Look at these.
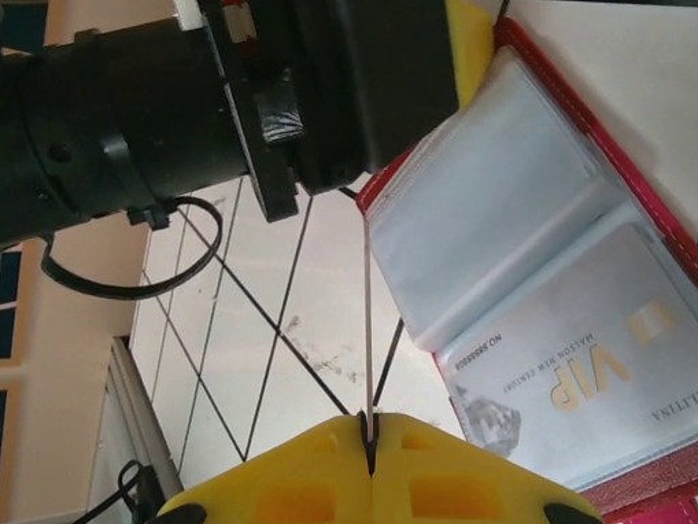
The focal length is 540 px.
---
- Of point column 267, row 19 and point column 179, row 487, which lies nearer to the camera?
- point column 267, row 19
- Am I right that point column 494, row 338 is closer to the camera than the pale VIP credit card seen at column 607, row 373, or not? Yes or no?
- no
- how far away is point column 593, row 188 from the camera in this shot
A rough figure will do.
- 17 cm
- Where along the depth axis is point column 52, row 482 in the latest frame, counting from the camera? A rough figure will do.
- 74 cm
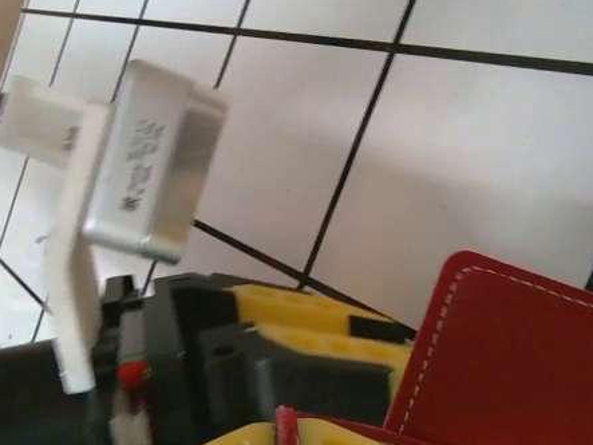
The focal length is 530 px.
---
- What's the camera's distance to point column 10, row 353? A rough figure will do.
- 14 cm
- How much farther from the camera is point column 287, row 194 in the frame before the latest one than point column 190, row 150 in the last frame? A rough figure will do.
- 4 cm
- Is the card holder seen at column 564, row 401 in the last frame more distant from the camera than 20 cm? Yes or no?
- no
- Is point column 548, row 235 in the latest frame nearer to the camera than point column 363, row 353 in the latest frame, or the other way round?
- point column 363, row 353 in the latest frame
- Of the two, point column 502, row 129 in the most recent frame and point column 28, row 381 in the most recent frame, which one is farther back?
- point column 502, row 129 in the most recent frame
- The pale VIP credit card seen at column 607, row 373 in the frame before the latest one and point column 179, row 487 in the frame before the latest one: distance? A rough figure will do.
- 42 cm
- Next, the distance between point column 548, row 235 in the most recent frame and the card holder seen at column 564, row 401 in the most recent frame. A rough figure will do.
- 7 cm
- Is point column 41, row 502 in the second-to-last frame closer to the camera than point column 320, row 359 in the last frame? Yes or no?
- no
